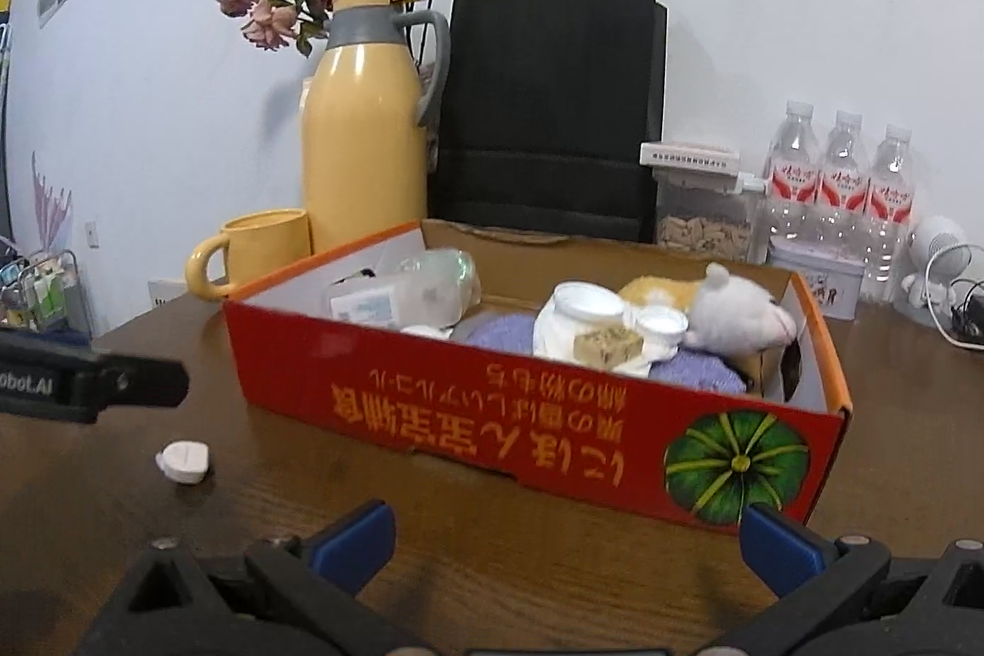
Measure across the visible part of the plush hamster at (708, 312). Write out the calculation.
Physical size ~ 4.8 cm
Edge pixels: (691, 347), (729, 273)
Size in pixels = sqrt((729 - 691)**2 + (347 - 273)**2) = 83 px
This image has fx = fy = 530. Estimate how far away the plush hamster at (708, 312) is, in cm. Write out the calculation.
Distance from the camera = focal length * physical size / size in pixels = 530 * 4.8 / 83 = 30.7 cm
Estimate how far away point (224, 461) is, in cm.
24.0
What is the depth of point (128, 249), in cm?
102.8
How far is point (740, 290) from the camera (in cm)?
28.3
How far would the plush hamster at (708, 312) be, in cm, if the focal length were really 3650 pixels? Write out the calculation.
Distance from the camera = focal length * physical size / size in pixels = 3650 * 4.8 / 83 = 211.1 cm
